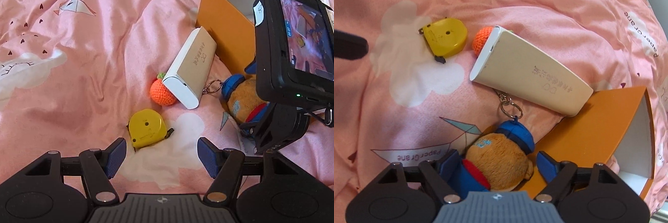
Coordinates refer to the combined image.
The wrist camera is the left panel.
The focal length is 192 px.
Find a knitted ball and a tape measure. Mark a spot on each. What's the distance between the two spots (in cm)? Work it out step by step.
Knitted ball: pixel (161, 95), depth ≈ 26.2 cm
Tape measure: pixel (147, 128), depth ≈ 25.8 cm
Gap across the image ≈ 4.9 cm
Depth gap = 26.2 - 25.8 = 0.4 cm
Distance = √(gap across the image² + depth gap²) = √(4.9² + 0.4²) = 4.9 cm
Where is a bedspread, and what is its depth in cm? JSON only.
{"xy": [65, 33], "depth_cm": 32.5}
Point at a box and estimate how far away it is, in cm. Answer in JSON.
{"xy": [227, 33], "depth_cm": 29.7}
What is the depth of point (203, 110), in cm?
25.4
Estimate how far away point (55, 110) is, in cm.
21.1
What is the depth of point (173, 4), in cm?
35.1
